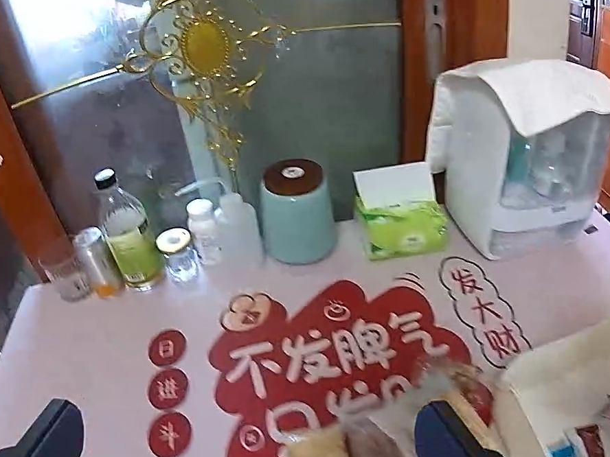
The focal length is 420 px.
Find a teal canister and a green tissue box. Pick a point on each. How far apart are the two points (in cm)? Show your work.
Teal canister: at (298, 217), depth: about 58.2 cm
Green tissue box: at (404, 230), depth: about 58.3 cm
Difference across the image: about 16.0 cm
Depth difference = 58.3 - 58.2 = 0.1 cm
Distance = sqrt(difference across the image^2 + depth difference^2) = sqrt(16.0^2 + 0.1^2) = 16.0 cm
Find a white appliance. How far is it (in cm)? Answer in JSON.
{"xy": [538, 177], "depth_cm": 48.0}
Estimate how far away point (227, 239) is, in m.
0.612
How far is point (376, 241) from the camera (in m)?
0.589
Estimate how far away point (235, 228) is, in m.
0.596
